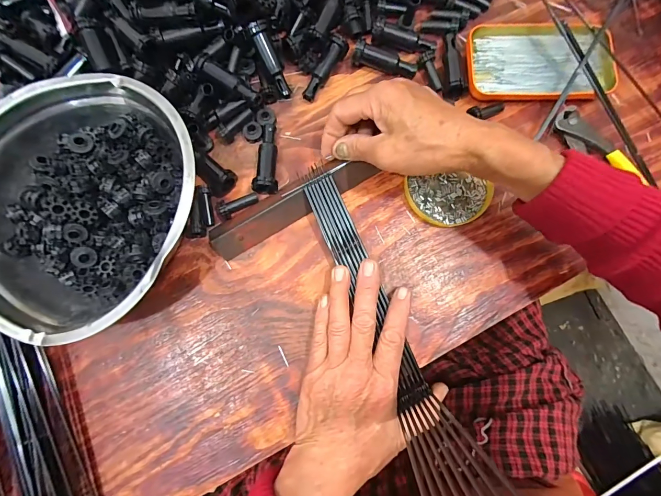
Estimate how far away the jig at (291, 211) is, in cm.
32.2
